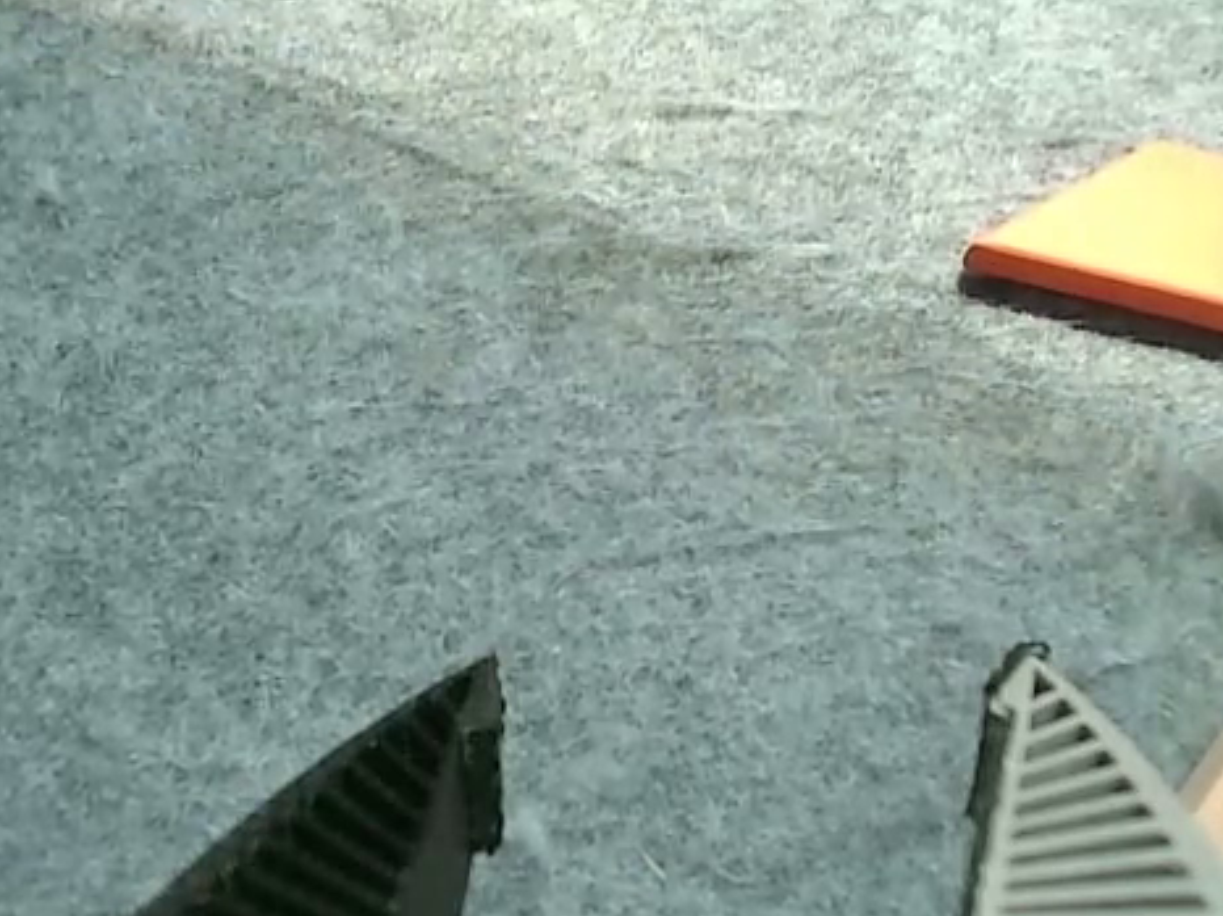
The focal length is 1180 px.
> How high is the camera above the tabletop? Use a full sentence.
The camera is 17.6 cm above the tabletop.
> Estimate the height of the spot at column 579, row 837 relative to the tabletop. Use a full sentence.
Relative to the tabletop, the height of the spot at column 579, row 837 is 0.0 cm.
